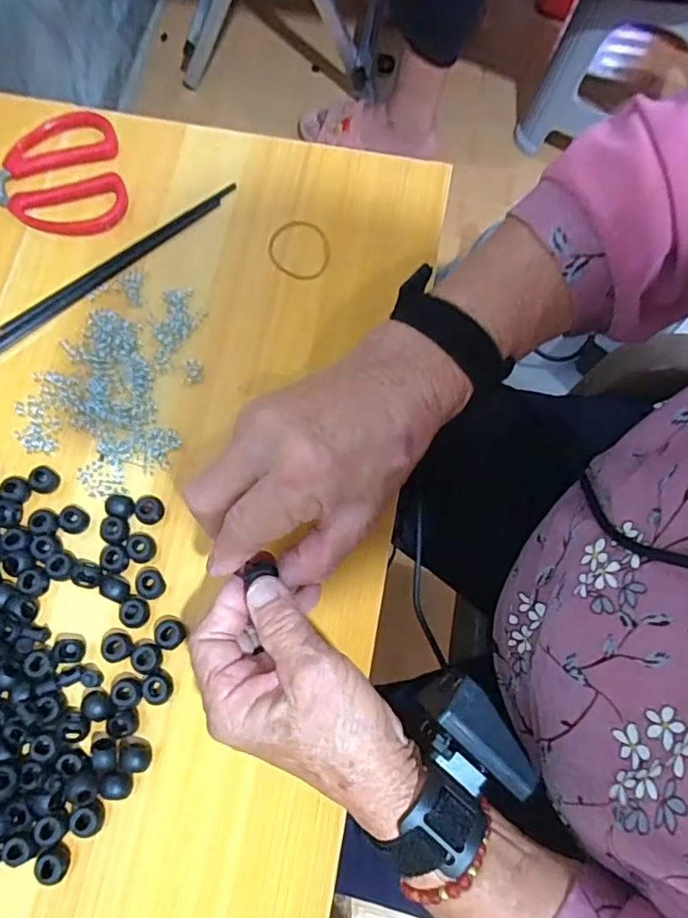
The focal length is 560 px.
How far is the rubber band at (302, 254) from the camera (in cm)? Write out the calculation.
Edges: (267, 250), (329, 250)
True span ≈ 4.5 cm
Apparent span = 329 − 267 = 62 px
Depth = focal length × true span ÷ apparent span = 560 × 4.5 ÷ 62 = 40.6 cm
